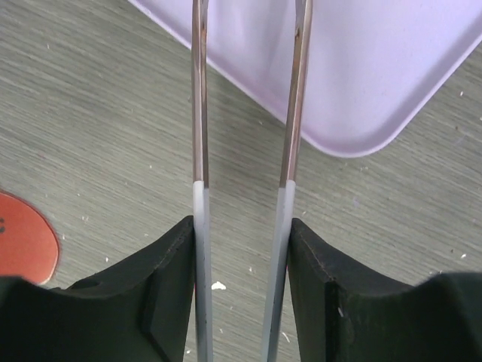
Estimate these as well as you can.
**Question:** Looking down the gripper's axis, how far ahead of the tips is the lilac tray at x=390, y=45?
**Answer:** Looks like 101mm.

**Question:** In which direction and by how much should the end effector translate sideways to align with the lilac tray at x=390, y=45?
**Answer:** Roughly 87mm right.

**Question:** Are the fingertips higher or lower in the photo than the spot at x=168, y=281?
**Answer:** The fingertips are higher in the photo.

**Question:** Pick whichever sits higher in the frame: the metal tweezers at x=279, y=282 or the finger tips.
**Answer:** The finger tips are higher in the frame.

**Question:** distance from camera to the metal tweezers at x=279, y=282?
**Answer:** The metal tweezers at x=279, y=282 sits about 139mm away.

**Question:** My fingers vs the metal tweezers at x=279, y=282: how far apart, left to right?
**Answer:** That's 16mm right.

